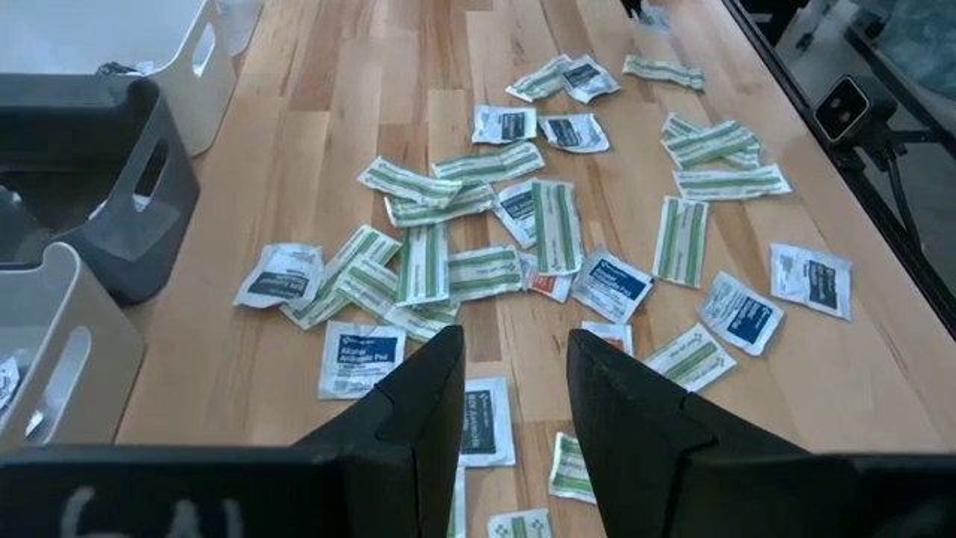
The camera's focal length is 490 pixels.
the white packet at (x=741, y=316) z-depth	0.33 m
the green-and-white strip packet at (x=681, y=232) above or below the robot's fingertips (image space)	above
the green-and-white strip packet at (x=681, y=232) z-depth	0.37 m
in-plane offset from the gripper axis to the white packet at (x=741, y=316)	right by 0.17 m, then down by 0.09 m
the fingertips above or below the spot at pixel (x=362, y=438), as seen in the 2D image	above
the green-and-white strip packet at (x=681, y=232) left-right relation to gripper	right
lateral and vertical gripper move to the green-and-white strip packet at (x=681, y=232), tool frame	right by 0.14 m, then down by 0.04 m
